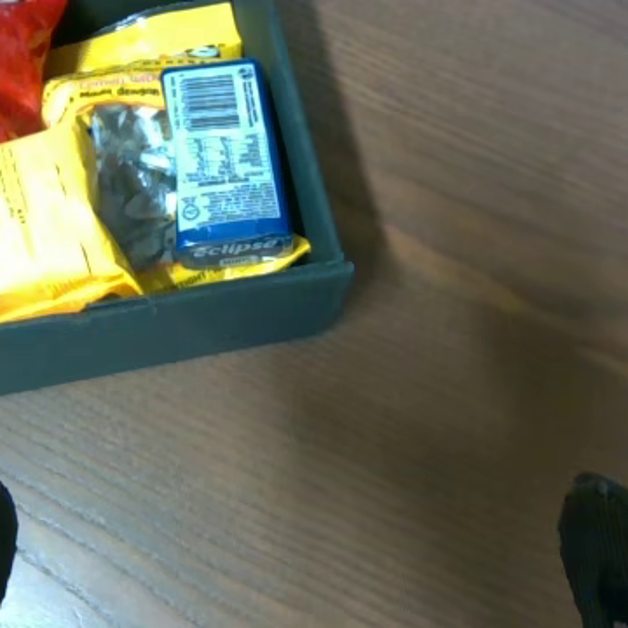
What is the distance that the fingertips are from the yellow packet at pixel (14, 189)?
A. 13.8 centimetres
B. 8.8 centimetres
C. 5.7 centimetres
A
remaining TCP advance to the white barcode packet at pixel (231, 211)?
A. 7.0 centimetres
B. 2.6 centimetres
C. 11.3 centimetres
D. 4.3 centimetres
C
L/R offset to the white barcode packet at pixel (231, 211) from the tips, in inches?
left: 0.7 inches
